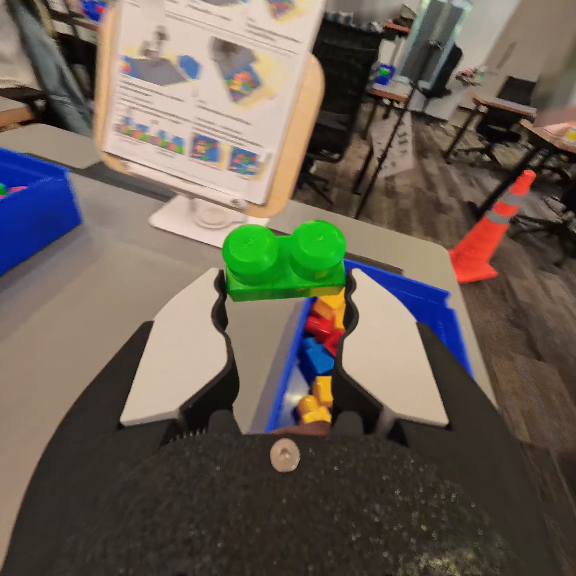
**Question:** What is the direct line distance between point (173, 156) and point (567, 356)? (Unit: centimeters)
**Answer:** around 221.6 cm

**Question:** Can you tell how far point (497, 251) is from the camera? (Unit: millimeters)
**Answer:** around 2103 mm

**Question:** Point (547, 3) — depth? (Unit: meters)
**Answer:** around 3.788 m

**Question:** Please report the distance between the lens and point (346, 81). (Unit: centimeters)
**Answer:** around 139.2 cm

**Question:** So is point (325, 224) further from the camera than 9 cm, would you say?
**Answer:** yes

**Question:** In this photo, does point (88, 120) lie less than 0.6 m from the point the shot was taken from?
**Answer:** no

